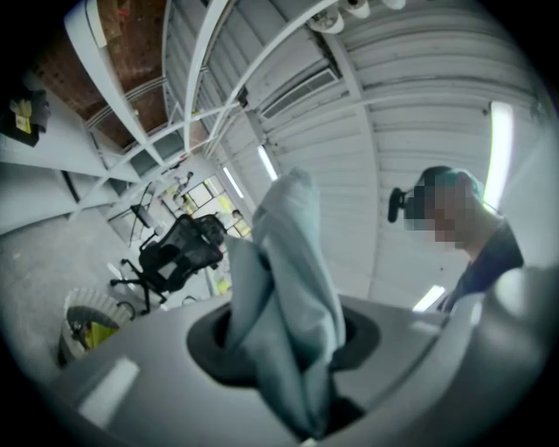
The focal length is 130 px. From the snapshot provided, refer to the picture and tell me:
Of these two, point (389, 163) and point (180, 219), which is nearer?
point (180, 219)

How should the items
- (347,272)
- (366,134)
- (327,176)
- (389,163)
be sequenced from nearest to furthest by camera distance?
(366,134)
(389,163)
(327,176)
(347,272)

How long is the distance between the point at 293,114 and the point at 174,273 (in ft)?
7.849

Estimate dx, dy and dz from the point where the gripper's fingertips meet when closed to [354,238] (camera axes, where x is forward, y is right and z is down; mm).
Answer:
(2306, 1450, 261)

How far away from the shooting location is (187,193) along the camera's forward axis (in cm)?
458.7

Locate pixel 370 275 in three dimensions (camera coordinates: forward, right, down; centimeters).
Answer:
(255.6, 205.2, 119.9)

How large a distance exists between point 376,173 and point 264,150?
1.706 m

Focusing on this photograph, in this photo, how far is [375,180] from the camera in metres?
1.280

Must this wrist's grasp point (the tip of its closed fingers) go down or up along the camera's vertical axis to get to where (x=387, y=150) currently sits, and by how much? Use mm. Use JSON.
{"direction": "up", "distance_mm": 863}

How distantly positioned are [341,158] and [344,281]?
370.3 cm

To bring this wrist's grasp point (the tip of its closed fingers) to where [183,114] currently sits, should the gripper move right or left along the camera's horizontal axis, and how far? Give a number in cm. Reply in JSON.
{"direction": "left", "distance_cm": 79.0}

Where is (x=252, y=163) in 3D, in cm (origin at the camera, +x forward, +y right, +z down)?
(331.6, -74.2, -158.8)

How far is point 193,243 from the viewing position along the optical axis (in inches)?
36.96

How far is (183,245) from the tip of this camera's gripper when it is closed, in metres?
1.145

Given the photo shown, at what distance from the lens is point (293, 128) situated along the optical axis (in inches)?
70.31

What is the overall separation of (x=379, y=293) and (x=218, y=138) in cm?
572.5

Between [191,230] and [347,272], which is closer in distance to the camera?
[191,230]

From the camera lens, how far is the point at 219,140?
2964 millimetres

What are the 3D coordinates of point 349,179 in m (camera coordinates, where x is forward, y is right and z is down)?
(1.756, 1.012, -0.640)

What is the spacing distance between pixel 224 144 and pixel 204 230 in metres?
3.674

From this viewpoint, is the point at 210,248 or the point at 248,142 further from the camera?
the point at 248,142

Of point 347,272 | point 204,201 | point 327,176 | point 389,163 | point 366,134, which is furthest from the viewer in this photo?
point 204,201

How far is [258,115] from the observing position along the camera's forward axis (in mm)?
2043

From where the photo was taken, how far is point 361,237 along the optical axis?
2263 millimetres

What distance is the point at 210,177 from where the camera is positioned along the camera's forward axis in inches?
198.76

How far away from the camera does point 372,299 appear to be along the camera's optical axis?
3.046 metres

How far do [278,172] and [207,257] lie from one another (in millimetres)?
1926
